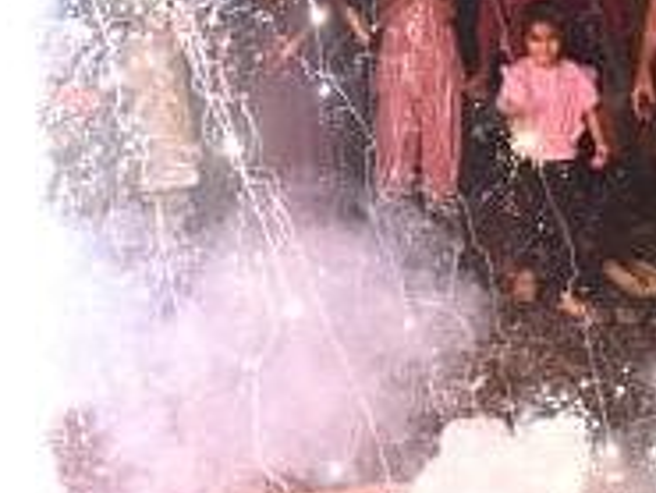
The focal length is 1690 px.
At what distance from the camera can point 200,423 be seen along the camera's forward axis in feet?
20.6

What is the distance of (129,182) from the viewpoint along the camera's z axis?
7.04m

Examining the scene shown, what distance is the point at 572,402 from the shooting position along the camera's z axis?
634 centimetres

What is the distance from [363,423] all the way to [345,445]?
0.21 m

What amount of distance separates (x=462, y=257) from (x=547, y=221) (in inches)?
17.0

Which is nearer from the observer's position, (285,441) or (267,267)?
(285,441)

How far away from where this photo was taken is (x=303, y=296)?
7.48 m

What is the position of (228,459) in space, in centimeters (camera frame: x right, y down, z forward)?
(-33, 72, 592)

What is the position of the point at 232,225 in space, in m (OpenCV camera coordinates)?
(-0.42, -0.10, 7.66)

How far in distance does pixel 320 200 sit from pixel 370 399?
1.63 metres

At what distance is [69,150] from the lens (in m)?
6.88

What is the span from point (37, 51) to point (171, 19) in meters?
0.56

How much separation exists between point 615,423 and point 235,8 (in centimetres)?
261

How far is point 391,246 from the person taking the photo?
7871 millimetres

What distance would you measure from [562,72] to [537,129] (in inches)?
10.8

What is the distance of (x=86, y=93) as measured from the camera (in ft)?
22.3

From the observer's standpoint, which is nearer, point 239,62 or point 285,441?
point 285,441

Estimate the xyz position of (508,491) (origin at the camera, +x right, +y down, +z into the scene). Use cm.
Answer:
(58, 78, 546)

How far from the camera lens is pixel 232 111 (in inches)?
294

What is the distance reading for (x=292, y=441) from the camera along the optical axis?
605 cm
